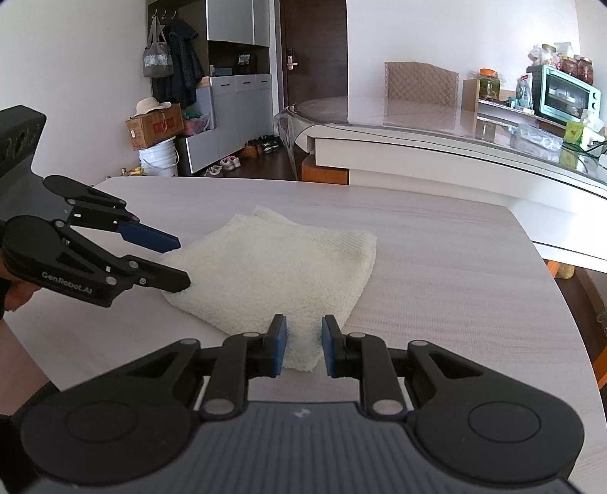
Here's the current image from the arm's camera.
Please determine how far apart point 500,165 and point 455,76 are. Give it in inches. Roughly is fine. 54 inches
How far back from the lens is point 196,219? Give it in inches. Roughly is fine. 13 inches
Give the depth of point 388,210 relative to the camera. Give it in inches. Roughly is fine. 13 inches
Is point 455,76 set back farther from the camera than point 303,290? yes
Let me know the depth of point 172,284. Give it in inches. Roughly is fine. 8 inches
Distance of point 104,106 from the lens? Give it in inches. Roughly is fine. 59 inches
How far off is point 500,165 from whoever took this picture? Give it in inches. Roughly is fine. 12 inches
